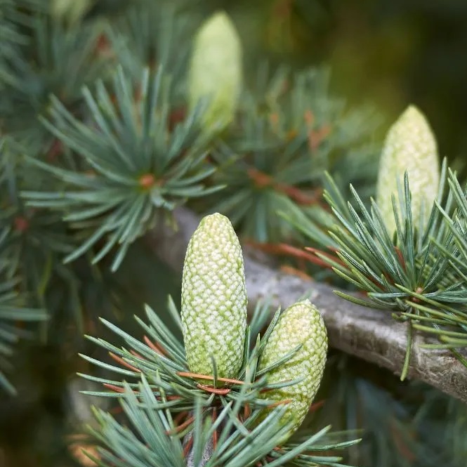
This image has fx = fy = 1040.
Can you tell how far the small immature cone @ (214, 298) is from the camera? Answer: Maybe 9.8 in.
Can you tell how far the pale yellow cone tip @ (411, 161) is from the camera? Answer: Maybe 11.8 in.
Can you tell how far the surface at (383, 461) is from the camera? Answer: Maybe 13.2 in.
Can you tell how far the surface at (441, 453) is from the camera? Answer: Maybe 14.4 in.
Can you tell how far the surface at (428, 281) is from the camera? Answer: Maybe 10.5 in.
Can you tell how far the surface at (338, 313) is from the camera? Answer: Maybe 11.4 in.
